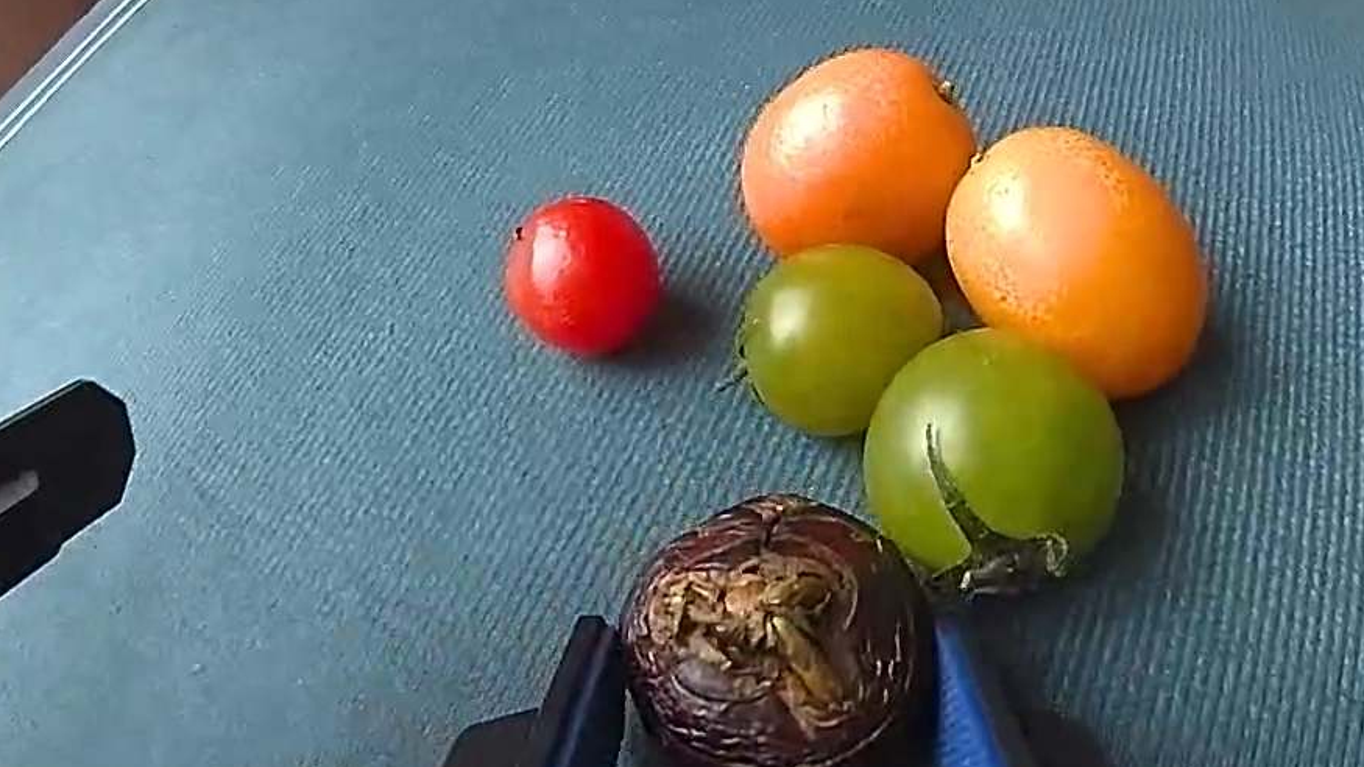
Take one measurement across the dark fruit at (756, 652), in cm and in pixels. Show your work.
Real span: about 3.8 cm
Opposite edges: (637, 712), (912, 574)
Span in the image = sqrt((912 - 637)^2 + (712 - 574)^2) = 308 px
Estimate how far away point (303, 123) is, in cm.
23.2
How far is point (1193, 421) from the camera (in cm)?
14.4
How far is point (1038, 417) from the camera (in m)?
0.115
